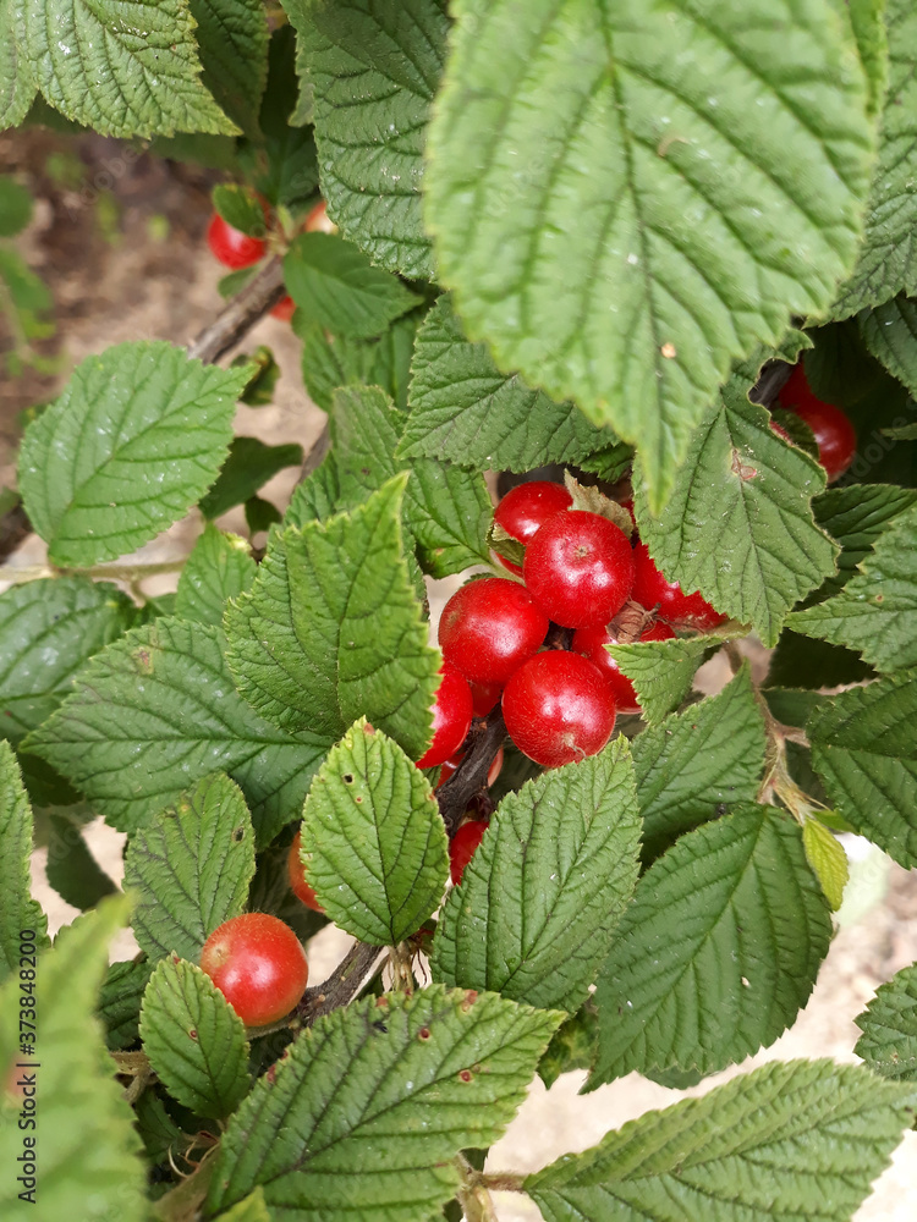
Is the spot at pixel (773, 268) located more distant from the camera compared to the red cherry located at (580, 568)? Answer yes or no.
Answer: No.
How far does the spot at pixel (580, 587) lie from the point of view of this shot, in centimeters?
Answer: I'd estimate 12.5 centimeters.
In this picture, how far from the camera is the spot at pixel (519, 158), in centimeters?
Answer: I'd say 8.9 centimeters.
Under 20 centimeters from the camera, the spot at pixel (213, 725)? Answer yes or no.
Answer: Yes.
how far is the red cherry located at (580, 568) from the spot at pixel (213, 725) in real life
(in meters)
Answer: roughly 0.050 meters
